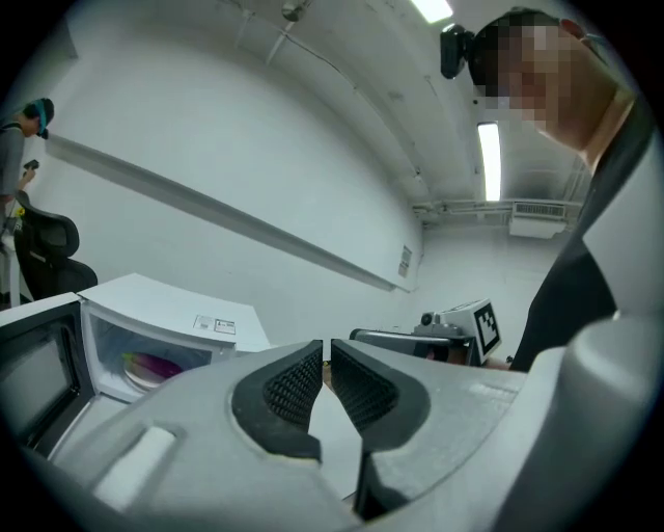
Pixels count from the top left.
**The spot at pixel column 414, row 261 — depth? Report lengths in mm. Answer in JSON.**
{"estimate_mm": 3163}

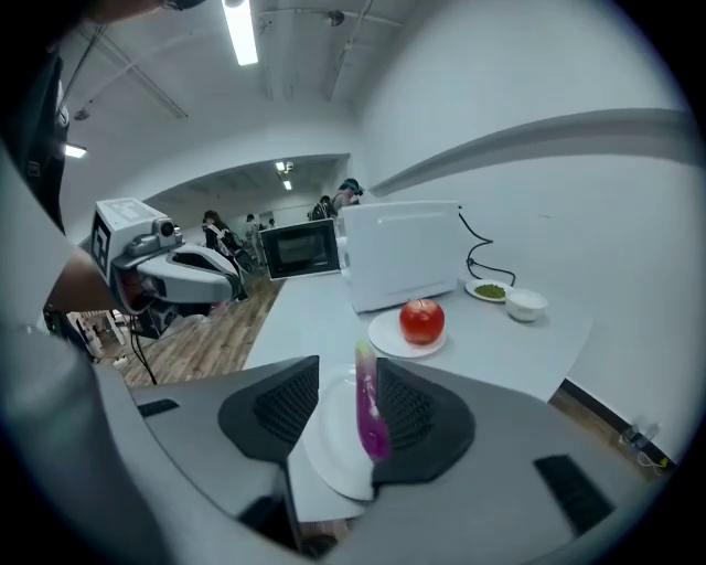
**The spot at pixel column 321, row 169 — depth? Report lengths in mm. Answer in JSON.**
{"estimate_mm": 3953}

